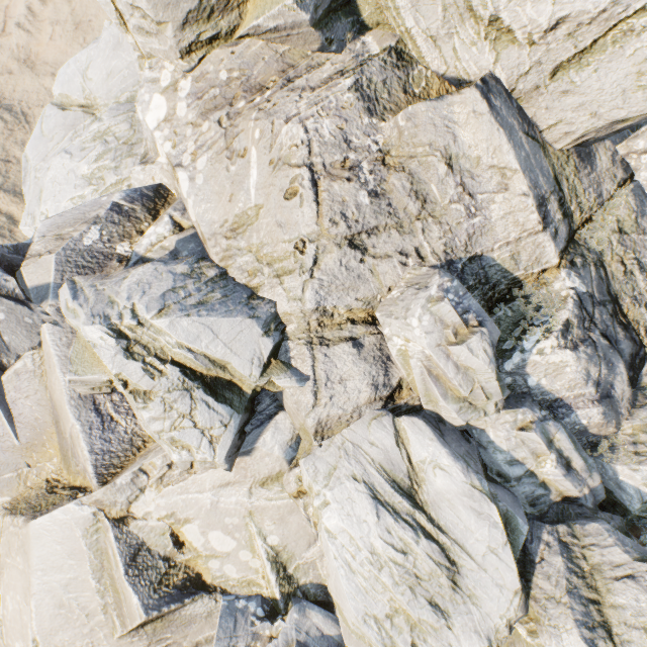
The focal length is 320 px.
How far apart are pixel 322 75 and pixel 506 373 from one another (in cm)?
990

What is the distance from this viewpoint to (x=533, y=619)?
305 inches

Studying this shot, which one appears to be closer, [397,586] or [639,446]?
[397,586]

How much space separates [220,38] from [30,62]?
86.3ft

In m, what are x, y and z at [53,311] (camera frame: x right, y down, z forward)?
(-8.04, -0.35, 9.62)

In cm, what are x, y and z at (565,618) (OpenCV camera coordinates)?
(531, 646, 709)

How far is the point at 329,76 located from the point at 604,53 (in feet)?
22.3

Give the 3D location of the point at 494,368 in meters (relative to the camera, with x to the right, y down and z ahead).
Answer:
(4.24, 1.11, 8.01)

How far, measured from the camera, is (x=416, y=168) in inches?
353

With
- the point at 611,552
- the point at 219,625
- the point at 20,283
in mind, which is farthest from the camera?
the point at 20,283

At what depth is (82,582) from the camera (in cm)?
920

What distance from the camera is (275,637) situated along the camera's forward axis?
29.2 ft

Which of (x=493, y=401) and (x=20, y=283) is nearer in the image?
(x=493, y=401)

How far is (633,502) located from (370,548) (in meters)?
7.43

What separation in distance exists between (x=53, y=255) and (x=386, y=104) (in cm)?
1076

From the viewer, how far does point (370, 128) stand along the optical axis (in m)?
8.95

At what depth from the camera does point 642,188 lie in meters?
10.2

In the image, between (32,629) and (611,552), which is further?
(32,629)

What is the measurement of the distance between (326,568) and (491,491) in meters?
5.20

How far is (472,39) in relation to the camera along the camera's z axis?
827cm

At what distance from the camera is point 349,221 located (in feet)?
29.3

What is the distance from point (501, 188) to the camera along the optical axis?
8.72 meters

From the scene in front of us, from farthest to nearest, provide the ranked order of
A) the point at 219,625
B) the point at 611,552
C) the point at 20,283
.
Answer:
the point at 20,283, the point at 219,625, the point at 611,552
